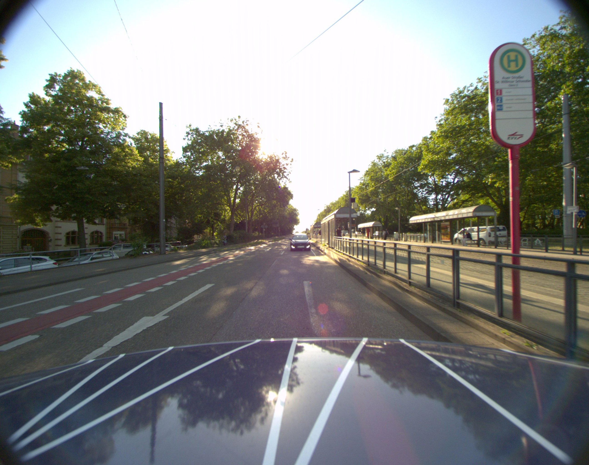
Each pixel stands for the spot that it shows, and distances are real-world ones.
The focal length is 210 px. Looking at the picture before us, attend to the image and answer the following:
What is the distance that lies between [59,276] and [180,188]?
72.5 ft

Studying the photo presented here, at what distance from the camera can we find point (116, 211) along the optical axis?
21.6 meters

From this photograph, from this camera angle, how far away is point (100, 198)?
18228 mm

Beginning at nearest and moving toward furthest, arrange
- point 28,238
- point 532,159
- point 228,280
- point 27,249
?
point 228,280 < point 532,159 < point 27,249 < point 28,238

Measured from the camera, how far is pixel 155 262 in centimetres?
1297

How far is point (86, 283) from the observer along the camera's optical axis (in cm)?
799

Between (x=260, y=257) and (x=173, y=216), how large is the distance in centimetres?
2393

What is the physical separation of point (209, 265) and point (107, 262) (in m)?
6.59

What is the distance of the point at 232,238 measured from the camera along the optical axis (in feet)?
101

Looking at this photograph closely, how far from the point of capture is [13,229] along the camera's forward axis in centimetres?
2465

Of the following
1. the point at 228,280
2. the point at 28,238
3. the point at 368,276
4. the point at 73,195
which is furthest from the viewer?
the point at 28,238

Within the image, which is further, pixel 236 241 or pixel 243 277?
pixel 236 241

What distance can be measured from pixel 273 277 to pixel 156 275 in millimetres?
5340

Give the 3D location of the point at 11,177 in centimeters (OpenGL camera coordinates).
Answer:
(-3377, 684, -2458)

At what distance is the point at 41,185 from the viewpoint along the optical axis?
16368 mm

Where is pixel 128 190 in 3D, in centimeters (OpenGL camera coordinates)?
(-1773, 474, -2192)

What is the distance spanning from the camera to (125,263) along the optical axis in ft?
40.6

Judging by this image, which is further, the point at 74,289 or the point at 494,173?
the point at 494,173

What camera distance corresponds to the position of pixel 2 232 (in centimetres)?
2370

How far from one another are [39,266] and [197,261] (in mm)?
7624

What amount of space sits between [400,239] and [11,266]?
3382cm

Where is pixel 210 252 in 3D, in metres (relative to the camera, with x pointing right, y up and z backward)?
(-7.79, -1.61, -18.99)

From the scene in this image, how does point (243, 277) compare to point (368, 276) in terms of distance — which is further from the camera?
point (243, 277)
